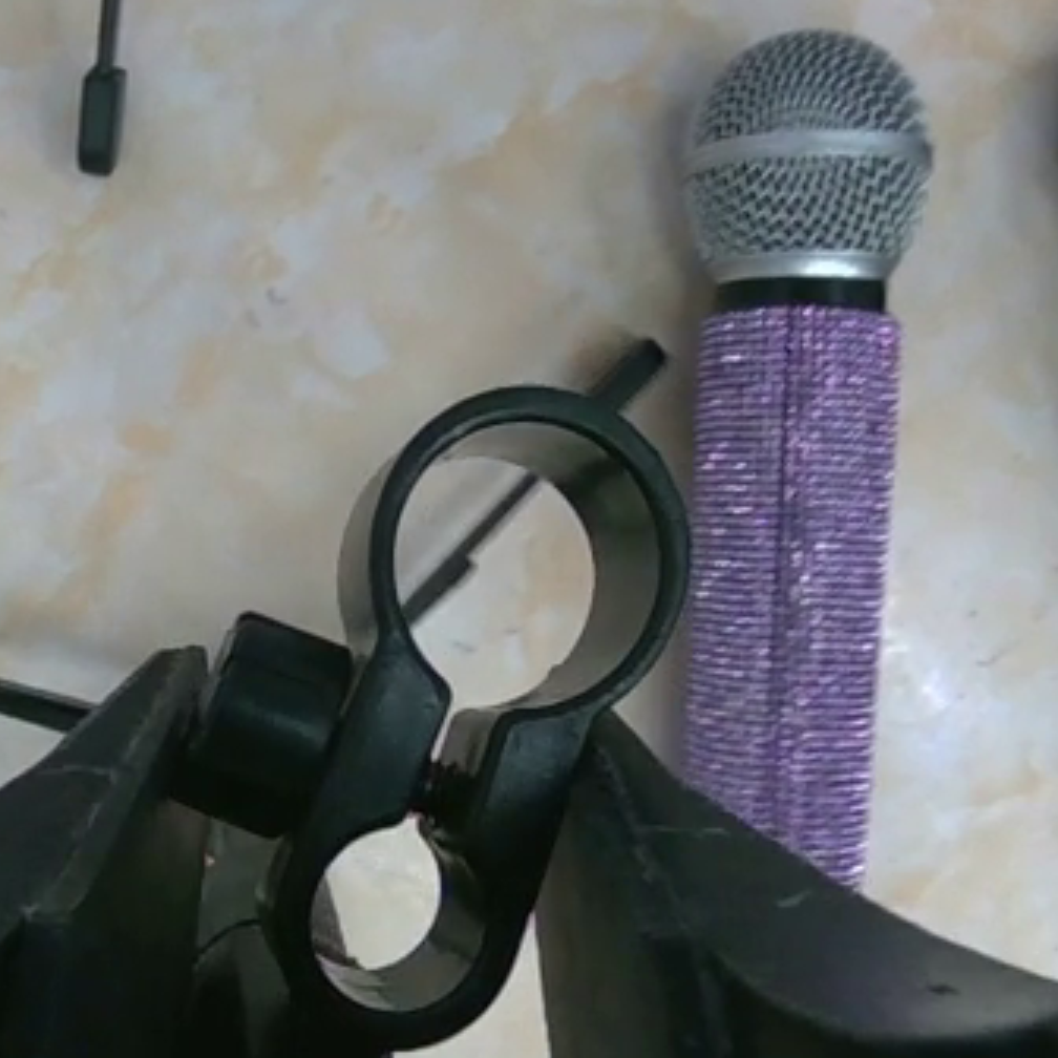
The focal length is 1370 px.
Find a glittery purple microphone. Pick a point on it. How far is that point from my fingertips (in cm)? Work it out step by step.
Where the fingertips would meet: at (362, 703), depth ≈ 14.9 cm
Glittery purple microphone: at (807, 171), depth ≈ 26.5 cm
Forward = object depth − fingertip depth = 26.5 − 14.9 = 11.6 cm
Right of the fingertips ≈ 8.7 cm
Down from the fingertips ≈ -8.9 cm
Distance = √(forward² + right² + down²) = √(11.6² + 8.7² + (-8.9)²) = 17.0 cm
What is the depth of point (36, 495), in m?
0.295
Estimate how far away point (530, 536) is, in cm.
30.8
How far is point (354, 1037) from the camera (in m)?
0.114
